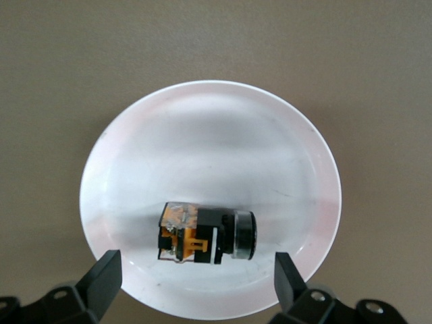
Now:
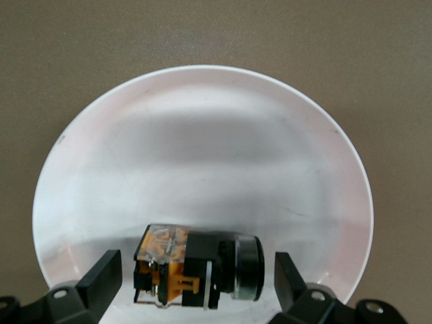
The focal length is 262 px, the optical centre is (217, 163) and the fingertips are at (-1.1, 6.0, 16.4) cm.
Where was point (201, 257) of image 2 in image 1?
[209, 225]
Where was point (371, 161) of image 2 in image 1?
[343, 153]
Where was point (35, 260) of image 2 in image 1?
[81, 228]
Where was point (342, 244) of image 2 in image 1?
[318, 219]
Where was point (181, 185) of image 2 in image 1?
[193, 171]
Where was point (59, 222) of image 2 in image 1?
[98, 200]
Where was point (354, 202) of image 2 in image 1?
[327, 186]
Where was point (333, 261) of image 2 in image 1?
[312, 233]
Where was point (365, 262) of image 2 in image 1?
[335, 234]
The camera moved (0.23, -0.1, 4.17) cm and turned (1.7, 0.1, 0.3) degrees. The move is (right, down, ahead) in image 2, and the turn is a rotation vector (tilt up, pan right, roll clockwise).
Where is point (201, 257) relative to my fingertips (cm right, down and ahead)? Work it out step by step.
Match in image 1: (209, 225)
Lens distortion: small
With the camera's turn undone = (209, 225) rotated by (-1.7, -0.1, -0.3) degrees = (209, 233)
Disparity in y = 233 − 257 = -24 px
Pixels from centre = 233 − 163 = 70 px
Depth = (focal length × move down − pixels from centre × move ahead) ÷ disparity = (262 × (-0.1) − 70 × 4.17) ÷ (-24) = (-26.2 − 291.9) ÷ (-24) = -318.1 ÷ (-24) = 13.3 cm
Right of the camera = (x − centre x) × depth ÷ focal length = (201 − 217) × 13.3 ÷ 262 = -0.8 cm
Down from the camera = (y − centre y) × depth ÷ focal length = (257 − 163) × 13.3 ÷ 262 = 4.8 cm
From the fingertips = (right, down, depth) − fingertips = (-0.8, 4.8, 13.3) − (-1.1, 6.0, 16.4) = (0.3, -1.2, -3.1) cm
Between the fingers? maybe
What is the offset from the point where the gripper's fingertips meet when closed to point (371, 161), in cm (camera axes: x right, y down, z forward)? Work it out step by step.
Match in image 1: (343, 153)
Lens distortion: small
With the camera's turn undone = (343, 153) rotated by (-1.7, -0.1, -0.3) degrees = (342, 160)
Disparity in x = 342 − 371 = -29 px
Pixels from centre = 342 − 217 = 125 px
Depth = (focal length × move right − pixels from centre × move ahead) ÷ disparity = (262 × 0.23 − 125 × 4.17) ÷ (-29) = (60.26 − 521.25) ÷ (-29) = -460.99 ÷ (-29) = 15.9 cm
Right of the camera = (x − centre x) × depth ÷ focal length = (371 − 217) × 15.9 ÷ 262 = 9.3 cm
Down from the camera = (y − centre y) × depth ÷ focal length = (161 − 163) × 15.9 ÷ 262 = -0.1 cm
From the fingertips = (right, down, depth) − fingertips = (9.3, -0.1, 15.9) − (-1.1, 6.0, 16.4) = (10.4, -6.1, -0.5) cm
Between the fingers? no
